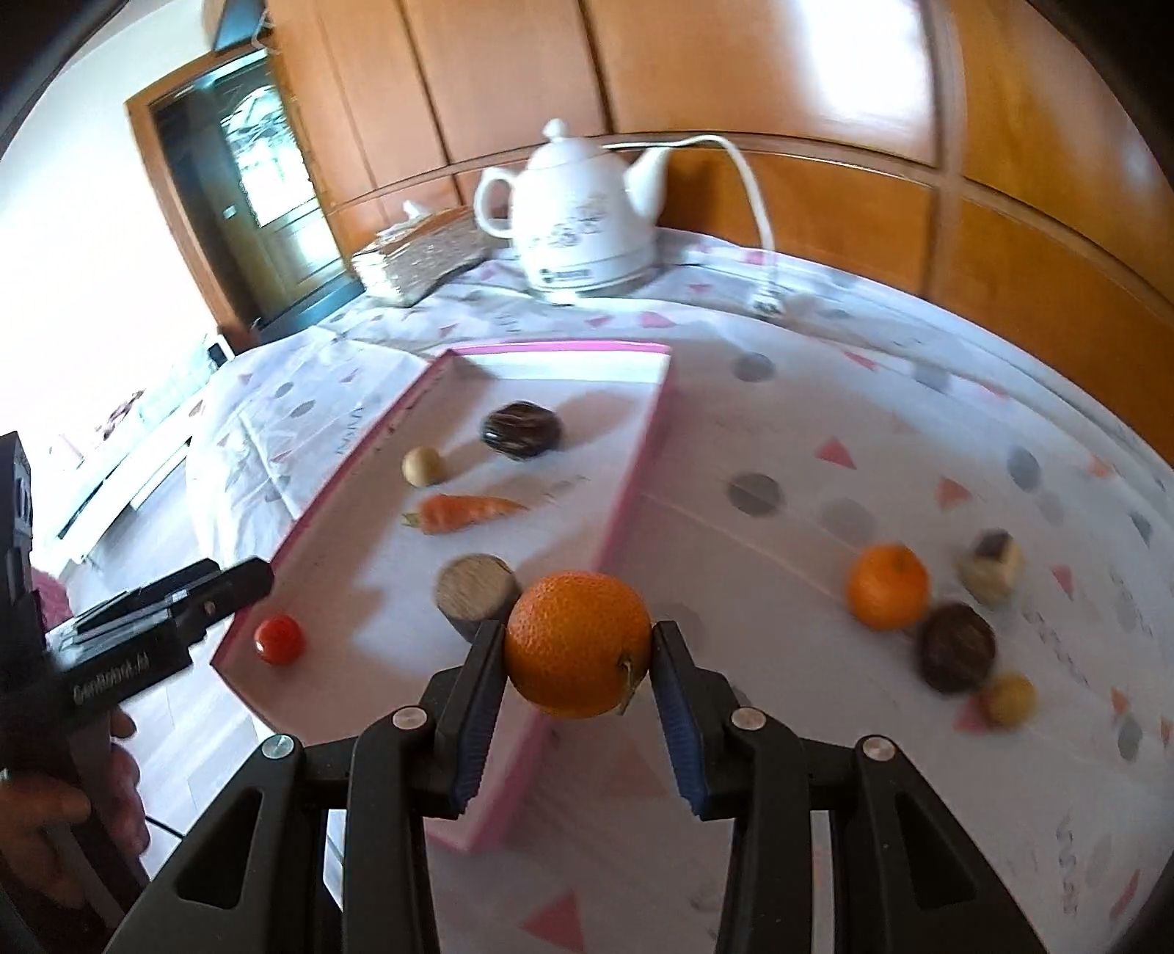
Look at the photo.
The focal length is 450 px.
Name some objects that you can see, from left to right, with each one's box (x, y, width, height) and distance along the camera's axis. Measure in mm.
white pink tray: [212, 341, 459, 510], 235 mm
red cherry tomato: [254, 615, 52, 51], 192 mm
beige round nut: [402, 446, 44, 41], 261 mm
small orange carrot: [403, 494, 125, 41], 233 mm
dark brown round object: [434, 554, 87, 89], 185 mm
white electric kettle: [473, 119, 197, 182], 358 mm
dark brown round object: [481, 401, 81, 59], 249 mm

